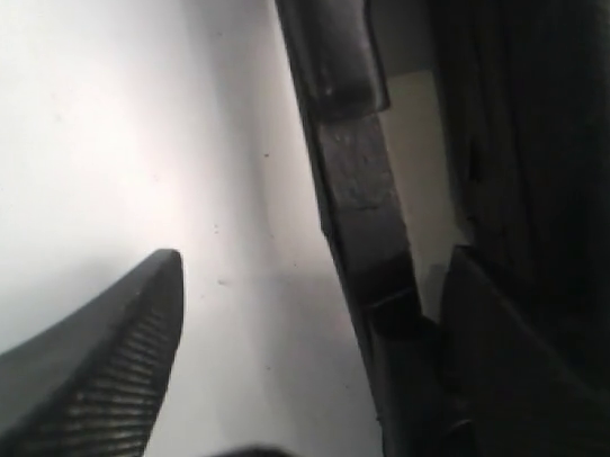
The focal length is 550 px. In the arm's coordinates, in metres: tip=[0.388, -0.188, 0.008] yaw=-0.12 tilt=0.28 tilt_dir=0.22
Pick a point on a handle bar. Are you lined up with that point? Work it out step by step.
Handle bar: at (355, 177)
Spot straight below the gripper: (284, 244)
Error right in the picture ≈ 0.008 m
Error up in the picture ≈ 0.029 m
Picture right, in the arm's axes = (cos(yaw), sin(yaw)) = (cos(-0.12), sin(-0.12)) = (0.993, -0.120)
Picture up, in the arm's axes = (-sin(yaw), cos(yaw)) = (0.120, 0.993)
Move = error right * picture right + error up * picture up = 0.008 * (0.993, -0.120) + 0.029 * (0.120, 0.993) = (0.011, 0.028) m
Goal = tip + move = (0.388, -0.188) + (0.011, 0.028) = (0.399, -0.160) m
Length of the move = sqrt(0.011^2 + 0.028^2) = 0.030 m
Lined up (within 0.02 m)? 0.030 >= 0.02, so no
